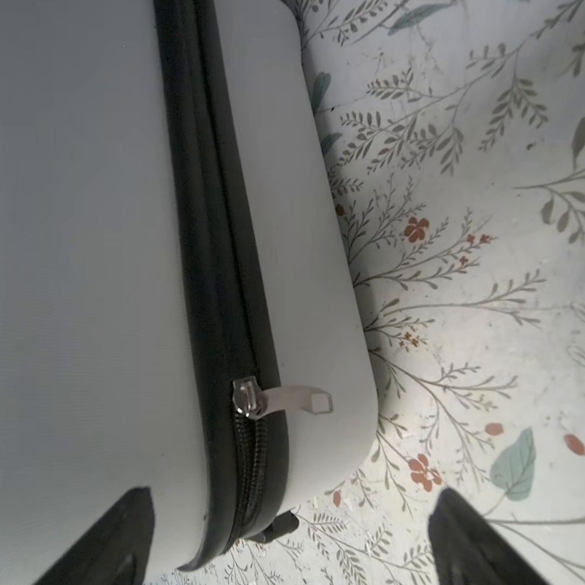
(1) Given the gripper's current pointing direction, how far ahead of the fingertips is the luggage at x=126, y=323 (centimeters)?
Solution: 5 cm
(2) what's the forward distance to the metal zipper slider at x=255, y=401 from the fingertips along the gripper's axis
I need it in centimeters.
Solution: 5 cm
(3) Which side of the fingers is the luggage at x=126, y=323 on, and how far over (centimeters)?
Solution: 6 cm to the left
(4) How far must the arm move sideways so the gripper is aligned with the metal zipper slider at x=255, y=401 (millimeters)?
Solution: 13 mm to the left
